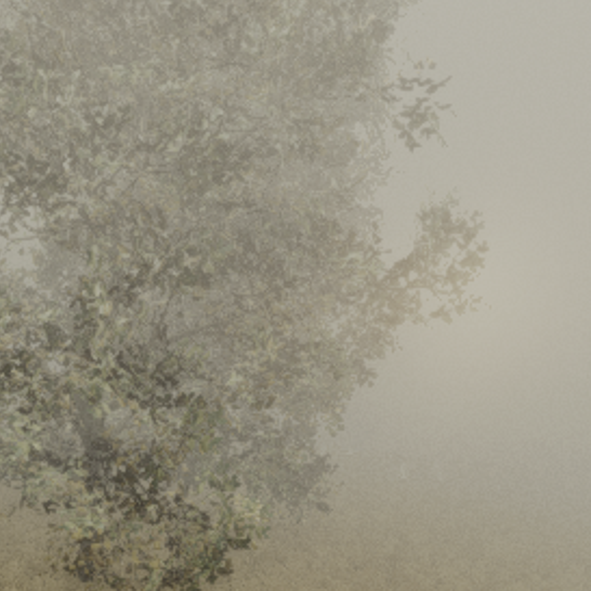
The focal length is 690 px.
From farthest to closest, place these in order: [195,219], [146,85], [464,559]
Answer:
[464,559] > [146,85] > [195,219]

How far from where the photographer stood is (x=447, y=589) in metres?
18.0

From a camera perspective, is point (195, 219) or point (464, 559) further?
point (464, 559)

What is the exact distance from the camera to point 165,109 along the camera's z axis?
42.5ft

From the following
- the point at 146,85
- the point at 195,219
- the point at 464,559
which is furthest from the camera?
the point at 464,559

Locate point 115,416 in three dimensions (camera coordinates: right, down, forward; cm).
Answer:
(-675, 463, 2511)

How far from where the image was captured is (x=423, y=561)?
20.9 metres

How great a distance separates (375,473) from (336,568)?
23.0m

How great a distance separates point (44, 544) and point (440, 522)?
54.8 ft

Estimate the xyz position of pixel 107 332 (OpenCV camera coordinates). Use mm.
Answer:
(-2770, 590, 9988)

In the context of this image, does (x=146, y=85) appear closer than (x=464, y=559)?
Yes

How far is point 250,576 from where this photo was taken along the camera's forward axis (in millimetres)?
17018

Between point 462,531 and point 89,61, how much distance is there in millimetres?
22190

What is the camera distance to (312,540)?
22.0 meters

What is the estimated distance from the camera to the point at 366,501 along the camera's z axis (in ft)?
107

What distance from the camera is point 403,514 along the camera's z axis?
28.9 m

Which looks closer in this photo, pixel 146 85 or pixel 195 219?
pixel 195 219

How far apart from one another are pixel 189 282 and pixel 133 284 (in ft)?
4.32
